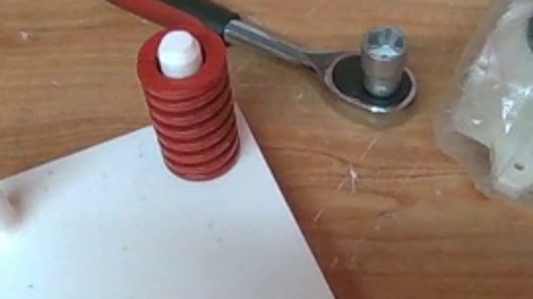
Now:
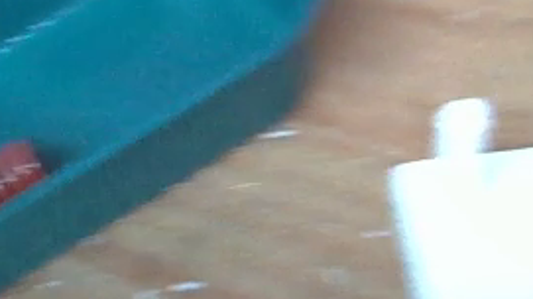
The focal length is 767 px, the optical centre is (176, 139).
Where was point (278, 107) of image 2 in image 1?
out of view
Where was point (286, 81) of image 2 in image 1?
out of view
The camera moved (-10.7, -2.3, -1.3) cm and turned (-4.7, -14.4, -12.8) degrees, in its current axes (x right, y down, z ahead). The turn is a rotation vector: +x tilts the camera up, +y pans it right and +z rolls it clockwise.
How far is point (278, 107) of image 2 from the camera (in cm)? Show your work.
In image 1: out of view, so can't triangulate
Depth by eye ≈ 34.8 cm
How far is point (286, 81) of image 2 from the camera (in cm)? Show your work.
In image 1: out of view, so can't triangulate
Depth by eye ≈ 33.2 cm
